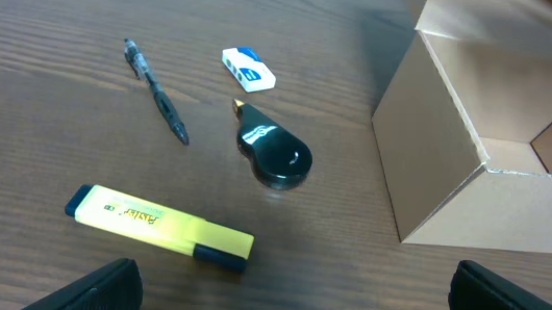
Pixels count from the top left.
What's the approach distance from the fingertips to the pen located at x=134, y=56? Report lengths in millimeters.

The along-axis distance from the fingertips to the pen located at x=134, y=56 works out to 246 mm.

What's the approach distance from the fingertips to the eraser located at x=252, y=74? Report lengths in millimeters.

The along-axis distance from the fingertips to the eraser located at x=252, y=74 works out to 247 mm.

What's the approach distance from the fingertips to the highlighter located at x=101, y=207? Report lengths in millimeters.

The along-axis distance from the fingertips to the highlighter located at x=101, y=207 works out to 101 mm.

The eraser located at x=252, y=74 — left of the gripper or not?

Yes.

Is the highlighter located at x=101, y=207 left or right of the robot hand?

Relative to the end effector, the highlighter located at x=101, y=207 falls on the left.

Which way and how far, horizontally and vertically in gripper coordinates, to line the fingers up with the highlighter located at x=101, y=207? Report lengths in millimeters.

The sideways and vertical offset from the gripper's axis to the highlighter located at x=101, y=207 is 117 mm left and 45 mm down.

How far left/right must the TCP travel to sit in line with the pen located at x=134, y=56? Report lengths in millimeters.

For the fingers to line up with the pen located at x=134, y=56, the hand should shift 145 mm left.

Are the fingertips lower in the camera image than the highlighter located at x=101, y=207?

Yes.

